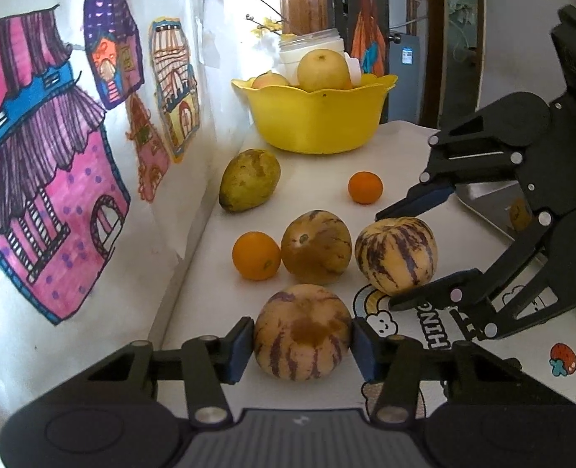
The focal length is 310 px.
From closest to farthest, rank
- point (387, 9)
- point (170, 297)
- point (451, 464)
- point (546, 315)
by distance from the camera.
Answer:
point (451, 464), point (546, 315), point (170, 297), point (387, 9)

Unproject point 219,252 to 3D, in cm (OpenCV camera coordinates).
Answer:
(-5.5, 1.4, 24.4)

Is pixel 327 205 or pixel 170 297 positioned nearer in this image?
pixel 170 297

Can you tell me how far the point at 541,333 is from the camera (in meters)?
0.15

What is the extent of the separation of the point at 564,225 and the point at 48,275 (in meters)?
0.22

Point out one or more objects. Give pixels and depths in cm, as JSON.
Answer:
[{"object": "small orange", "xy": [366, 186], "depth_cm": 28.6}, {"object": "metal tray", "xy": [485, 202], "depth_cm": 28.5}, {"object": "pear", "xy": [249, 179], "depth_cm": 27.6}, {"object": "table", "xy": [323, 188], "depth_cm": 32.4}, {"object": "yellow bowl", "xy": [316, 115], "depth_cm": 33.3}]

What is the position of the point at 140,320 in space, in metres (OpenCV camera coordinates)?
(-0.071, 0.041, 0.134)

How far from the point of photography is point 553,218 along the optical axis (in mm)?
112

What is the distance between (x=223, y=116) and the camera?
343 mm

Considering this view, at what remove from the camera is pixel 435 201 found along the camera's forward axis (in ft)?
0.60

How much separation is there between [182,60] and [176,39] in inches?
0.73

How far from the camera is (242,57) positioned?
39.3 cm

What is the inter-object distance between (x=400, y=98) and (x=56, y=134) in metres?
1.98

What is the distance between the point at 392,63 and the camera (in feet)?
5.13

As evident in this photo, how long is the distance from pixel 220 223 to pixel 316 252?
119 mm

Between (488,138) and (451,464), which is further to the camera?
(488,138)

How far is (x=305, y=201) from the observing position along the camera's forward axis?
30.4 centimetres

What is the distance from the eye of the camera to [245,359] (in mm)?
124
